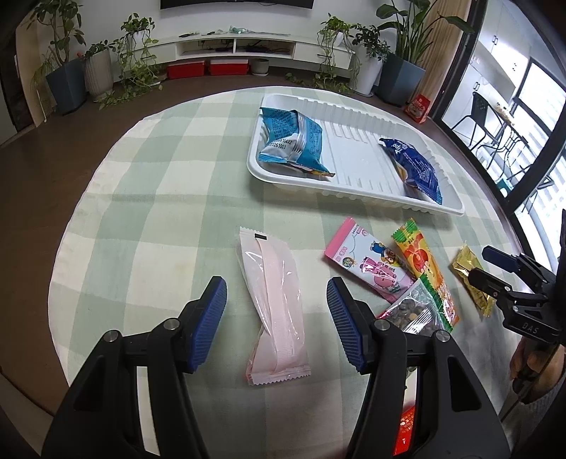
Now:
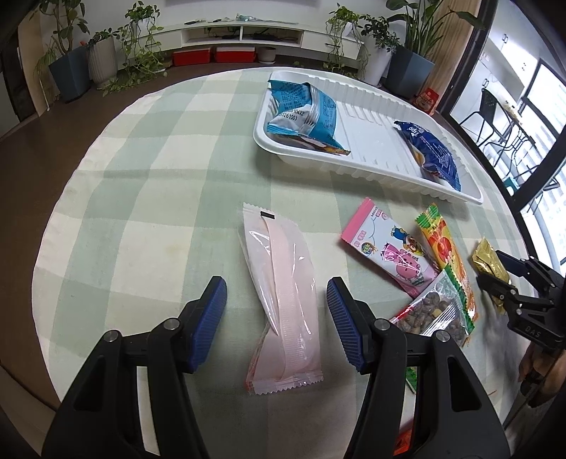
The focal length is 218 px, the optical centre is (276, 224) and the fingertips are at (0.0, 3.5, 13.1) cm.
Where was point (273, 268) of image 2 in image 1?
[265, 282]
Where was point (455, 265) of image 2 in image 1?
[432, 274]
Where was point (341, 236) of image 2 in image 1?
[325, 252]
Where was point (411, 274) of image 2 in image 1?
[388, 283]
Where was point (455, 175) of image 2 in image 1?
[436, 188]
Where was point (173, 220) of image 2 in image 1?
[179, 241]
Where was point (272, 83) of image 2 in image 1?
[263, 110]
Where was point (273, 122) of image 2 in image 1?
[264, 152]
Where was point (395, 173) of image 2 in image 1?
[374, 193]
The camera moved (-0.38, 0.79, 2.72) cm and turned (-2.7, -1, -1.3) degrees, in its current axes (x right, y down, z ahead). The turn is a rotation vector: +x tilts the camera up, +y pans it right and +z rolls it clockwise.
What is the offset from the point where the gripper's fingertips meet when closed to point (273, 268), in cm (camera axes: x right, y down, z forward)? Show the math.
Same point in image 1: (265, 282)
Lens distortion: small
With the camera's turn undone = (265, 282) rotated by (2.7, 1, 1.3) degrees = (268, 271)
Parallax in x = 268 − 273 = -5 px, too small to triangulate
Depth ≈ 11.8 cm
Right of the camera = (x − centre x) × depth / focal length = (273 − 276) × 11.8 / 218 = -0.2 cm
Down from the camera = (y − centre y) × depth / focal length = (268 − 224) × 11.8 / 218 = 2.4 cm
From the fingertips = (right, down, depth) − fingertips = (-0.2, 2.4, 11.8) − (0.0, 3.5, 13.1) = (-0.2, -1.1, -1.3) cm
Would the fingertips close on that exact spot? maybe
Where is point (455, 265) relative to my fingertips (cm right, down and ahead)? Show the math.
Same point in image 1: (432, 274)
Lens distortion: too large to triangulate
Depth ≈ 13.9 cm
Right of the camera ≈ 15.6 cm
Down from the camera ≈ 3.6 cm
From the fingertips = (right, down, depth) − fingertips = (15.6, 3.6, 13.9) − (0.0, 3.5, 13.1) = (15.6, 0.1, 0.8) cm
Would the fingertips close on that exact spot? no
